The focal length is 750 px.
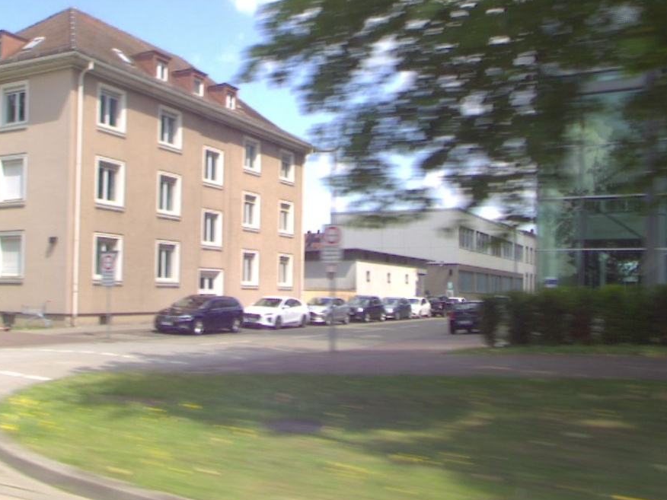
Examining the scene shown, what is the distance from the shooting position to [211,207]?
1452 inches

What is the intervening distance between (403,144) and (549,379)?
5.61m

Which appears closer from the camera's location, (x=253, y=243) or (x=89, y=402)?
(x=89, y=402)

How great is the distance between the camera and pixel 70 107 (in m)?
28.0

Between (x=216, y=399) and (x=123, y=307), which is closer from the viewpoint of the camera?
(x=216, y=399)

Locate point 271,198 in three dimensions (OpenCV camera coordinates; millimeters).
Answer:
(-3610, -2815, 42372)

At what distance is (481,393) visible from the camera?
10058mm

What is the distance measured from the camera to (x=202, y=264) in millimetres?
36072

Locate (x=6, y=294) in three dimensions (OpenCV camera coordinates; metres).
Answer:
(-13.29, 1.73, 29.00)

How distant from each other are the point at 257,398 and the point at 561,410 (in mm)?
3564

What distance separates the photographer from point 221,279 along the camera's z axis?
37.7m

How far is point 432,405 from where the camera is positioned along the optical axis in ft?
28.0

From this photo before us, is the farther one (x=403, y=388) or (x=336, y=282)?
(x=336, y=282)

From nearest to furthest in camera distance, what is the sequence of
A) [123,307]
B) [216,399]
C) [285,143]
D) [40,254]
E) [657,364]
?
[216,399] → [657,364] → [40,254] → [123,307] → [285,143]

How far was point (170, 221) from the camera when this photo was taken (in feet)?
110

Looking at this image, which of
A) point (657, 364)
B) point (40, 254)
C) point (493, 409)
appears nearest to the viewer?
point (493, 409)

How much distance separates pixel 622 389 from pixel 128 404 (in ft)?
21.0

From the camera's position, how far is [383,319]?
46550mm

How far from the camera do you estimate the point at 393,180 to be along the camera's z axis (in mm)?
8468

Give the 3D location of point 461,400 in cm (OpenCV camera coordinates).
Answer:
(154, 178, 941)

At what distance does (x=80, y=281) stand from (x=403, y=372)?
59.0 ft

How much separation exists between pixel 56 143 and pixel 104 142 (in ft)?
6.72

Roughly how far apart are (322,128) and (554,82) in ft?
9.15
